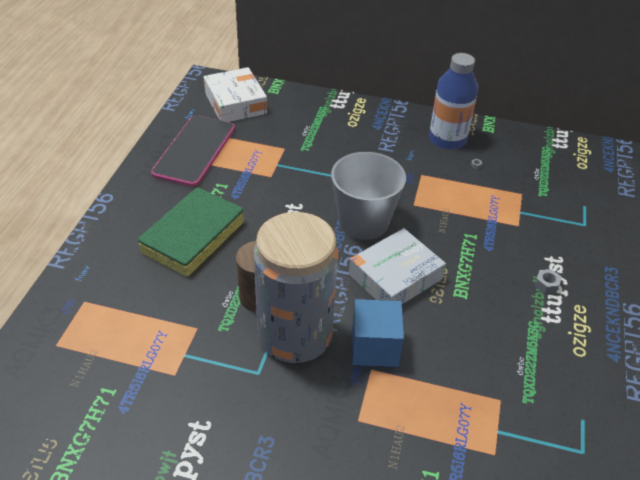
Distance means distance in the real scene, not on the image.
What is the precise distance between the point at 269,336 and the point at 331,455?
0.439ft

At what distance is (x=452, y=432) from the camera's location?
0.717 meters

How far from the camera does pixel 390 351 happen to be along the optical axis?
0.751 m

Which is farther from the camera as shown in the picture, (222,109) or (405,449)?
(222,109)

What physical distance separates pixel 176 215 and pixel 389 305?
294 millimetres

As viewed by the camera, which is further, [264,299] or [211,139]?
[211,139]

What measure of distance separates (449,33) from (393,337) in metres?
0.722

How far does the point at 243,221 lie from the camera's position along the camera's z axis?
915mm

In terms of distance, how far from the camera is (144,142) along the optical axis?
1025 mm

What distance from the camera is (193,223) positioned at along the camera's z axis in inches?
34.58

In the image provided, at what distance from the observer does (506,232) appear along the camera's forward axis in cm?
91.9

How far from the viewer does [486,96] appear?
1.338m

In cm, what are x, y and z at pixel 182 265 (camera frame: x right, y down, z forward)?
(-15.9, 2.9, 83.9)

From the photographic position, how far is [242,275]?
0.781m

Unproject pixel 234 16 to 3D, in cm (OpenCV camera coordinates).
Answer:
(-30.0, -78.5, 255.2)

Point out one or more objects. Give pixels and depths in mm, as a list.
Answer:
- nut (546,285): 840 mm

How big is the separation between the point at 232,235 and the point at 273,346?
0.197 meters
